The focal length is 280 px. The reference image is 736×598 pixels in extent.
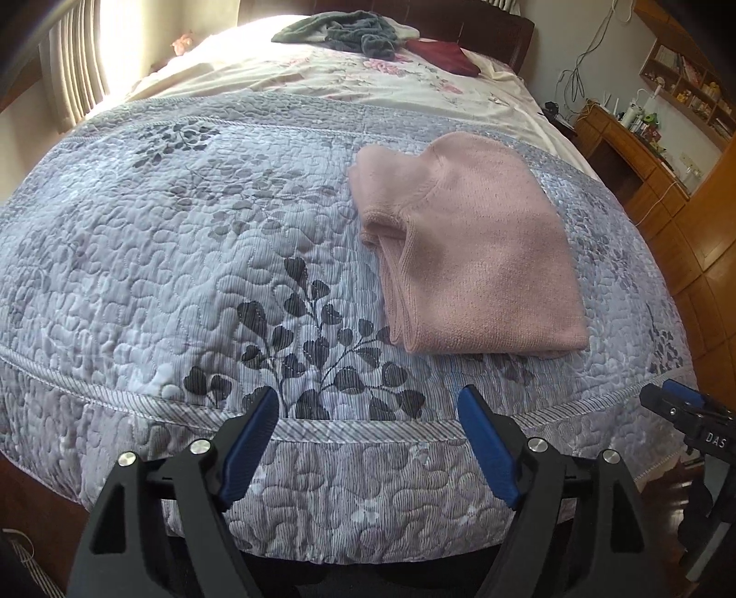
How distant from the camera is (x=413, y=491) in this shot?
185 mm

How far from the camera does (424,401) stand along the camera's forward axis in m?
0.224

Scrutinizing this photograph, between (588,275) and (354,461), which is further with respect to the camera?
(588,275)

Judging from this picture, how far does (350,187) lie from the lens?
1.053ft

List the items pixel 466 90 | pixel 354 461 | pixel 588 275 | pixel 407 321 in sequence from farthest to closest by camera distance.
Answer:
pixel 466 90 → pixel 588 275 → pixel 407 321 → pixel 354 461

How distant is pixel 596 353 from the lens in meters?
0.278

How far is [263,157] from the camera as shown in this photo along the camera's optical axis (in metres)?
0.345

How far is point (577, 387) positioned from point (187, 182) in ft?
1.775

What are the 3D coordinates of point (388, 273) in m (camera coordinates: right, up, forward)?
(0.020, 0.038, 0.261)

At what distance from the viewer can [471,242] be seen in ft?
0.833

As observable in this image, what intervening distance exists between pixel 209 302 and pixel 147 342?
68 mm

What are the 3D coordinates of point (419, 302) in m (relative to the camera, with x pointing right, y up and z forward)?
(0.040, 0.008, 0.218)

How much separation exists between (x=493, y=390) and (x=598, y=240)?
0.424 m

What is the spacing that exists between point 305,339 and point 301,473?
10.7cm

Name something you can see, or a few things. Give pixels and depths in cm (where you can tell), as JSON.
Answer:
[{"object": "folded pink knitted sweater", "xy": [478, 257], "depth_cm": 24.8}, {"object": "cream flowered sheet", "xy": [321, 77], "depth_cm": 59.0}, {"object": "dark red cloth", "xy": [441, 55]}]

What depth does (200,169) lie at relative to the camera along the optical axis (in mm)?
301

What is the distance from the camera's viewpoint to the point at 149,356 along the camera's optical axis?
179 millimetres

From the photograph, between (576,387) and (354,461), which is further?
(576,387)
